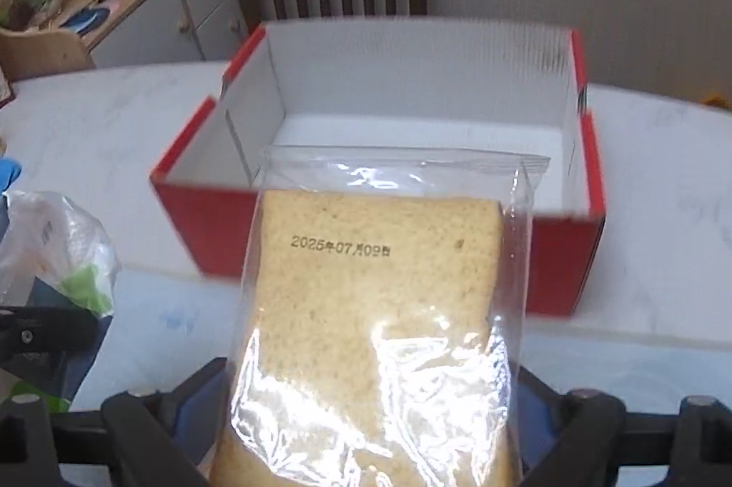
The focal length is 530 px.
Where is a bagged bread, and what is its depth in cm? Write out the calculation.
Position in the image: (372, 375)
Endpoints: (238, 345), (515, 355)
Span in pixels = sqrt((515 - 238)^2 + (355 - 345)^2) = 277 px
True span: about 7.1 cm
Distance = focal length * true span / span in pixels = 530 * 7.1 / 277 = 13.6 cm
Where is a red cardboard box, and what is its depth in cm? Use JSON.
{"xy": [423, 82], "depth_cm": 45.7}
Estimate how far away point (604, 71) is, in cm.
116.6
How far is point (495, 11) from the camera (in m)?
1.120
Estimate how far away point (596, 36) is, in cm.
110.0
